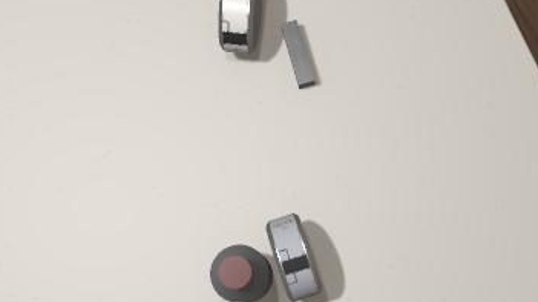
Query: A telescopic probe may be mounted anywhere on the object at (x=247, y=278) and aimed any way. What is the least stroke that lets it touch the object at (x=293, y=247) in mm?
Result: 9
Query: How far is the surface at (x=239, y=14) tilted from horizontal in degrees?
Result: 23
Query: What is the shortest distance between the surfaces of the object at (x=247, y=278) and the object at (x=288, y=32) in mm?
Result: 182
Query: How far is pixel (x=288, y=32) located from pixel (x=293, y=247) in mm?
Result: 244
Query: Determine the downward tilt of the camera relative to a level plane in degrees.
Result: 79
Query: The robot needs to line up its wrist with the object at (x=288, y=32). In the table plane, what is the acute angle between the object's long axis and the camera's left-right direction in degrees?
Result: 74
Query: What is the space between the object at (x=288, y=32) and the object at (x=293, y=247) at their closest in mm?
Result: 142
